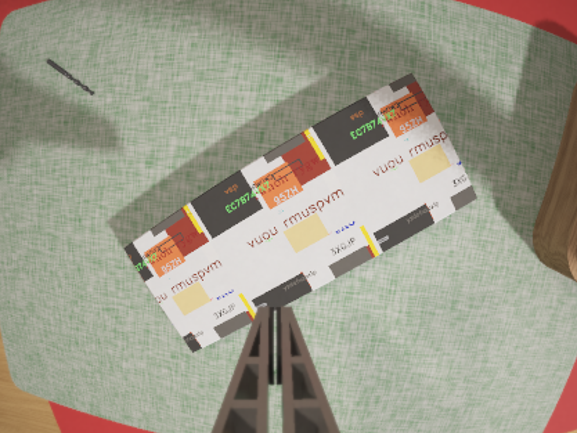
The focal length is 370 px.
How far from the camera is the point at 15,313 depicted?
0.893 ft

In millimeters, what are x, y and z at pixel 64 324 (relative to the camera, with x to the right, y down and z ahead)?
(-194, 89, 269)

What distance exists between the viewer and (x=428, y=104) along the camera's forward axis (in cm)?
20.7

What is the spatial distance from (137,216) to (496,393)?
321 mm

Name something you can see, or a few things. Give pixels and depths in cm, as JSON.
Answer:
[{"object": "box", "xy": [303, 213], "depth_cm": 22.0}]

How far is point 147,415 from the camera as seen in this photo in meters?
0.275

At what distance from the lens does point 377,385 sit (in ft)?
0.843

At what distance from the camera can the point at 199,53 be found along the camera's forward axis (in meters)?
0.234

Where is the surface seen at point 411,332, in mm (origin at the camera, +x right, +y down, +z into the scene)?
(91, 83, 250)

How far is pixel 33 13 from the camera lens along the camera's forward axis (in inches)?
9.24

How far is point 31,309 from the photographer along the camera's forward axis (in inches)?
10.63

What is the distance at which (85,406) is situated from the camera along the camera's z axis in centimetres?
28.0

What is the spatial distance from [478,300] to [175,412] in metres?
0.262
